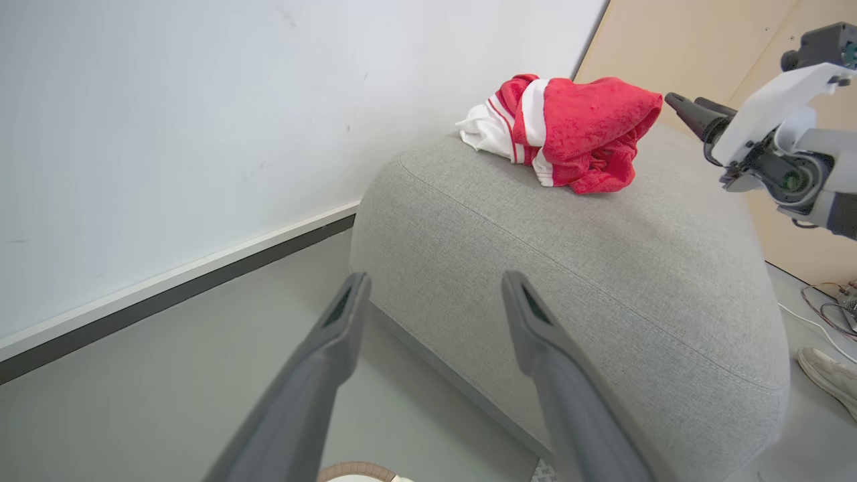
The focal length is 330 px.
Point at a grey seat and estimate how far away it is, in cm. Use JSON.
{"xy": [602, 268], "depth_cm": 34.5}
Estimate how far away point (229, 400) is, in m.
0.46
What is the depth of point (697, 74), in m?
1.21
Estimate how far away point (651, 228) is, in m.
0.39
